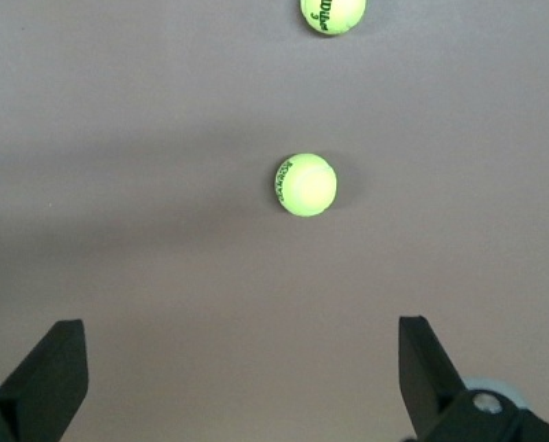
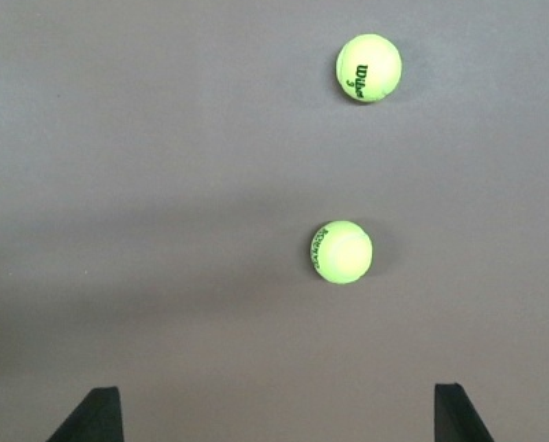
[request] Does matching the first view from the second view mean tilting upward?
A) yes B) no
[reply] B
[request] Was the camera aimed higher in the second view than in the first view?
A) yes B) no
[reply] A
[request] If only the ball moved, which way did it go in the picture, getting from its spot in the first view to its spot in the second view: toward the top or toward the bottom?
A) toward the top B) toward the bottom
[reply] B
